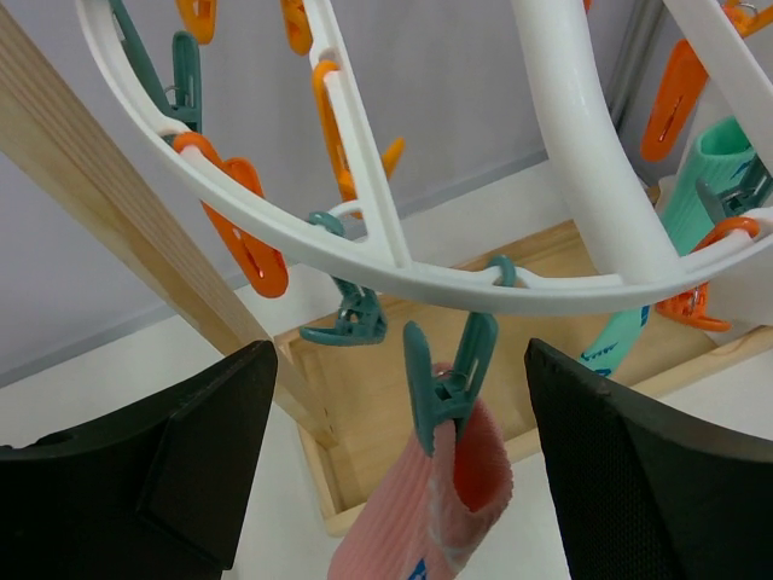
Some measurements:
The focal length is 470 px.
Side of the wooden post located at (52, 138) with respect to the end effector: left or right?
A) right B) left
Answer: B)
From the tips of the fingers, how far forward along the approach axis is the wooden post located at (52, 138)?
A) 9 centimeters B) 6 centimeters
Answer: B)
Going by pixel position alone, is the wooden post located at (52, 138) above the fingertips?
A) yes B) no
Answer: A)
